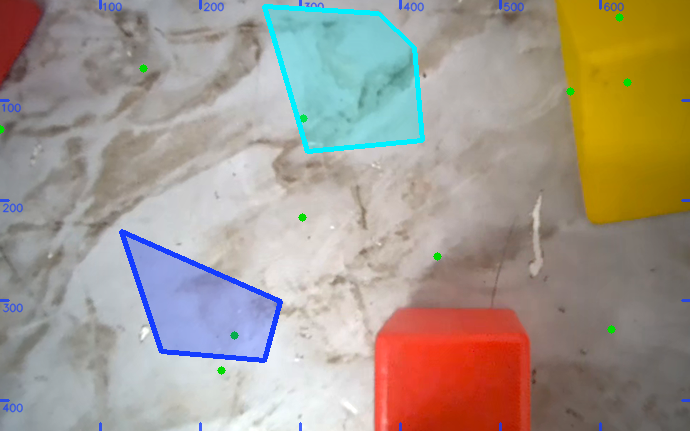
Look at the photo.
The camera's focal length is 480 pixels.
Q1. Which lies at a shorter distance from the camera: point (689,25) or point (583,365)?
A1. point (689,25)

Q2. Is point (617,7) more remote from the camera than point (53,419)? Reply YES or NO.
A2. NO

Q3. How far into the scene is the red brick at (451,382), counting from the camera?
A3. about 8.6 cm

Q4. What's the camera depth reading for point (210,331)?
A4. about 14.2 cm

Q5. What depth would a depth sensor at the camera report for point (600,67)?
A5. about 8.0 cm

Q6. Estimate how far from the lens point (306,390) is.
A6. about 13.1 cm

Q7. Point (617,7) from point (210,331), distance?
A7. about 12.5 cm

